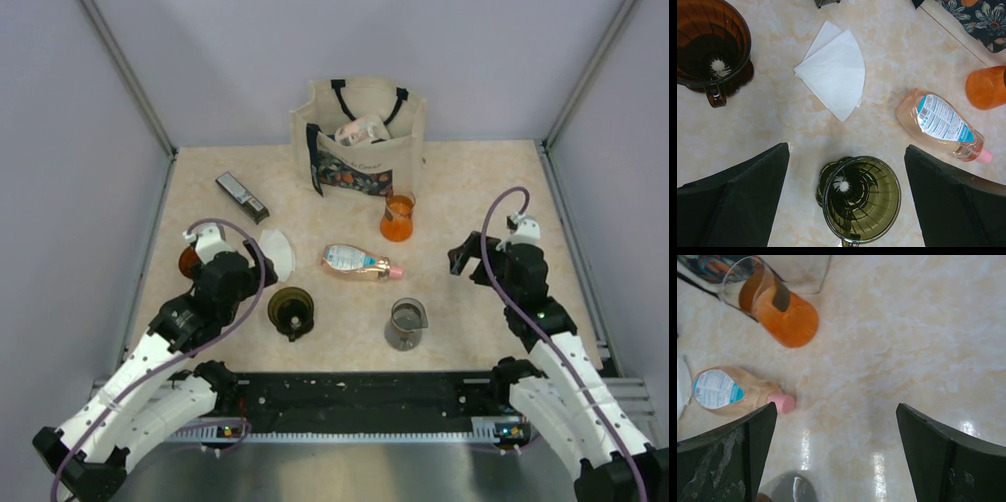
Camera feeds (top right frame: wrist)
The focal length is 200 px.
width (the filter seen at 834,77)	120mm
the filter seen at 834,77 to the brown dripper seen at 710,44 straight line	175mm
